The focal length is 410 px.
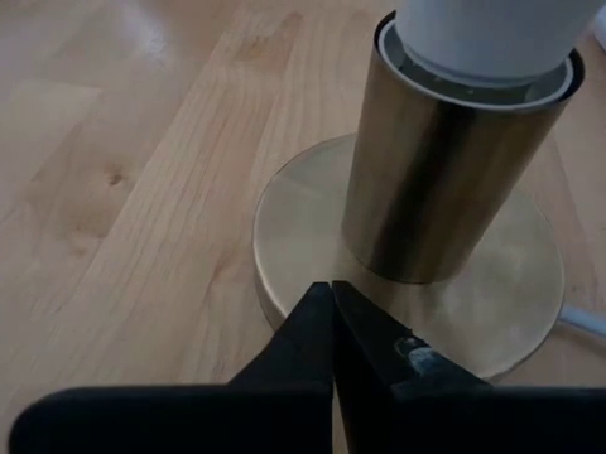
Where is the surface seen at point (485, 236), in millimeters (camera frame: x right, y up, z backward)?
(56, -3, -127)

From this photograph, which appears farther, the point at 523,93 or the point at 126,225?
the point at 126,225

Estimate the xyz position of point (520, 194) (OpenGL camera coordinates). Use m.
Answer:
(0.074, 0.011, -0.140)

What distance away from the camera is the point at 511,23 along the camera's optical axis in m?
0.065

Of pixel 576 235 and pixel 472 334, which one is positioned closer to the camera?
pixel 472 334

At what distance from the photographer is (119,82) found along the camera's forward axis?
0.666 ft

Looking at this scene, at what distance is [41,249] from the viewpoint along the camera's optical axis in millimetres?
144

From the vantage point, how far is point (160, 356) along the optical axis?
123 millimetres

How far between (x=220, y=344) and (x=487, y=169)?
0.295 ft

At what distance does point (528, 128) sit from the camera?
76mm

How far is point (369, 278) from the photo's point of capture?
115 mm

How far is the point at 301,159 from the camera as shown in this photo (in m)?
0.143

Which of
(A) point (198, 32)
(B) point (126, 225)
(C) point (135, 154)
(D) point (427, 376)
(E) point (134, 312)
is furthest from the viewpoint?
(A) point (198, 32)

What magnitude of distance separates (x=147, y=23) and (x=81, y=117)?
8.6 centimetres

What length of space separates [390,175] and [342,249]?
0.035 m

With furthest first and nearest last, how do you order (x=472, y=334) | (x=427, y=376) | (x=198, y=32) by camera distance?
(x=198, y=32), (x=472, y=334), (x=427, y=376)

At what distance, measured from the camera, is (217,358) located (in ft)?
0.403

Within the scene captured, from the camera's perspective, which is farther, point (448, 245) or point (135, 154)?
point (135, 154)

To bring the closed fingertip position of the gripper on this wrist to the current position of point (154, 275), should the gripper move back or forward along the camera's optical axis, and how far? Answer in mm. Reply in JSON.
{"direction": "forward", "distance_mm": 29}

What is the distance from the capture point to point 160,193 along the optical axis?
0.527ft

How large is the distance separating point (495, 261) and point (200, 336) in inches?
3.63

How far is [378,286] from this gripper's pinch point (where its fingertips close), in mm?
14

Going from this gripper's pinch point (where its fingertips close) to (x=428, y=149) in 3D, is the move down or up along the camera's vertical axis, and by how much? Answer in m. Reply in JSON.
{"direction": "up", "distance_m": 0.035}

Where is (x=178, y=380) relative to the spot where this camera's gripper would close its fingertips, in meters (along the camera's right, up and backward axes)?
(-0.044, -0.025, -0.009)

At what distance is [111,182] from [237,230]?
0.058 meters

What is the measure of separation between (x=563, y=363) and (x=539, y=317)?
0.026 meters

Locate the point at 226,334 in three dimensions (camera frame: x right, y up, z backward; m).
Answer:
(-0.024, -0.034, -0.127)
